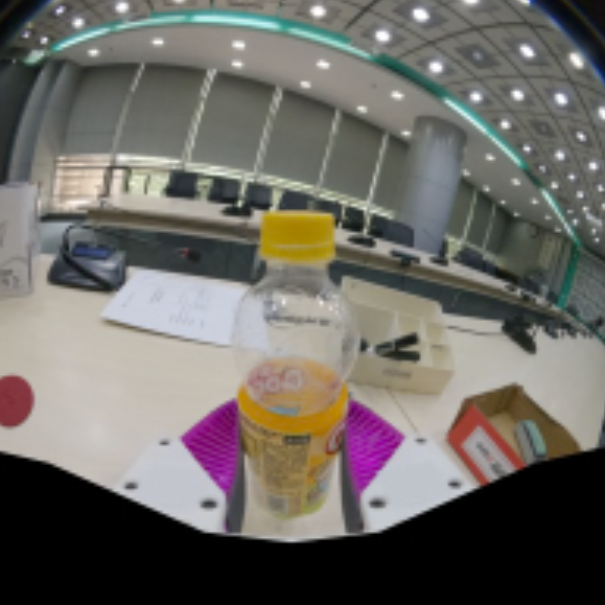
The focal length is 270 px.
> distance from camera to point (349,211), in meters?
5.836
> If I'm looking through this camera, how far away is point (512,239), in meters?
7.714
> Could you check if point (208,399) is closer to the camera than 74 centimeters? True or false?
true
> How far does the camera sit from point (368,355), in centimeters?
40.1
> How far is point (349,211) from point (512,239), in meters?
7.070
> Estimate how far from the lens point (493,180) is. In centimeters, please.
526.8
